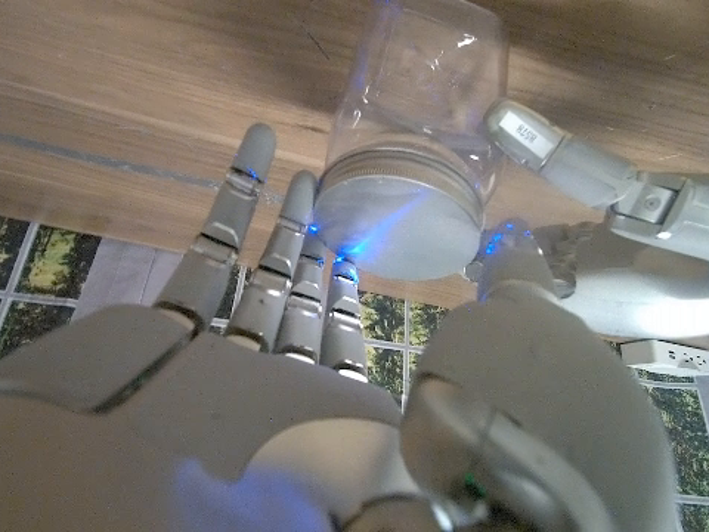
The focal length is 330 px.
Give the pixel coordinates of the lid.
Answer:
[402, 217]

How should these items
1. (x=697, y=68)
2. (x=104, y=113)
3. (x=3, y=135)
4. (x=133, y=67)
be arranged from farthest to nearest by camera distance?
(x=3, y=135) > (x=104, y=113) > (x=133, y=67) > (x=697, y=68)

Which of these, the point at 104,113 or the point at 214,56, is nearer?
the point at 214,56

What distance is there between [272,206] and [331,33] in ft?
0.65

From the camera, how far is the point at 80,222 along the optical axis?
460 mm

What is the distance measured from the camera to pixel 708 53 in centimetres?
20.2

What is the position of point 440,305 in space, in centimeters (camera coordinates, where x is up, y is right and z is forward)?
(-6.6, 15.5, 59.5)

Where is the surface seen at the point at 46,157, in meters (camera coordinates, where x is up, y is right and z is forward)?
(0.104, -0.322, 0.344)

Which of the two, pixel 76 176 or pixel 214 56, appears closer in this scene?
pixel 214 56

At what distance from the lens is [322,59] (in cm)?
22.6

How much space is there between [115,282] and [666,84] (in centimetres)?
75.3

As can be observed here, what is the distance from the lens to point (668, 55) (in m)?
0.20

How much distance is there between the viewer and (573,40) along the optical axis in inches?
7.97

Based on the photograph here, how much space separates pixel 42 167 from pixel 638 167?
0.58m

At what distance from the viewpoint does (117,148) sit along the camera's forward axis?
12.73 inches

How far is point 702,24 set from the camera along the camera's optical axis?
189 mm

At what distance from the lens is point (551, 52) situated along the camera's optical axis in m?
0.21

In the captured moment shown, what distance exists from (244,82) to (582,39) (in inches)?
8.68
